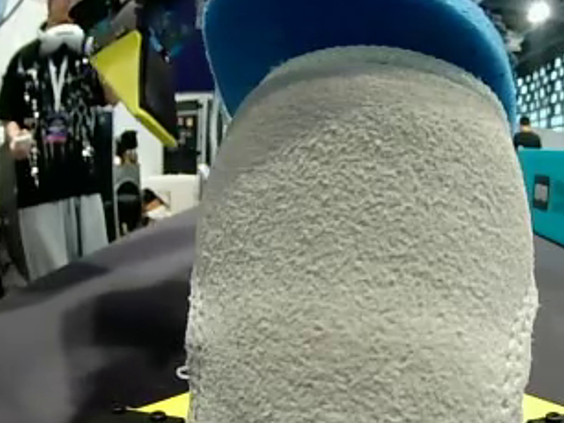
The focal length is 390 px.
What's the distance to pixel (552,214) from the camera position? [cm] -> 47.1
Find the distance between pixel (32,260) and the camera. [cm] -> 126.6
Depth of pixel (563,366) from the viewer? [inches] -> 6.5
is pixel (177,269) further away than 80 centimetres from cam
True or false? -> false
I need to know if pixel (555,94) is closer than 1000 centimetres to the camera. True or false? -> true
